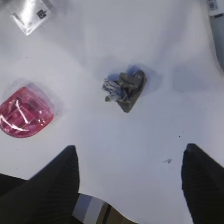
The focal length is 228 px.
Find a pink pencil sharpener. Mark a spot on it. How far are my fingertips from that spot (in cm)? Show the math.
Where the fingertips would meet: pixel (128, 151), depth ≈ 12.1 cm
Pink pencil sharpener: pixel (24, 112), depth ≈ 18.7 cm
Forward = object depth - fingertip depth = 18.7 - 12.1 = 6.6 cm
Right of the fingertips ≈ -8.5 cm
Down from the fingertips ≈ -1.8 cm
Total distance = √(forward² + right² + down²) = √(6.6² + (-8.5)² + (-1.8)²) = 10.9 cm
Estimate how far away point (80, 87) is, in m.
0.195
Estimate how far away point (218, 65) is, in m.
0.183
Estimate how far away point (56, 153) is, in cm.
22.6
